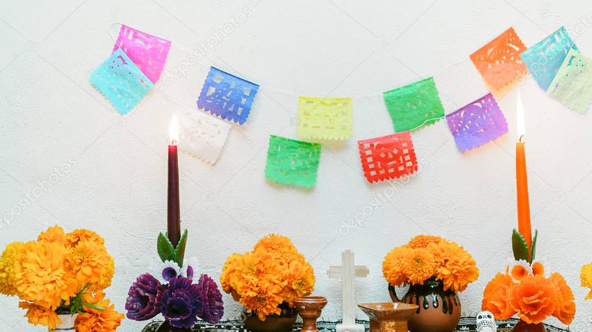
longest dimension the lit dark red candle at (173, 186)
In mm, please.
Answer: Around 240 millimetres, longest side.
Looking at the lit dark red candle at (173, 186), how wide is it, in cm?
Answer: 2.1 centimetres
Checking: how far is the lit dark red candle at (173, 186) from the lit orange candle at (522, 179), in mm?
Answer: The distance is about 648 millimetres.
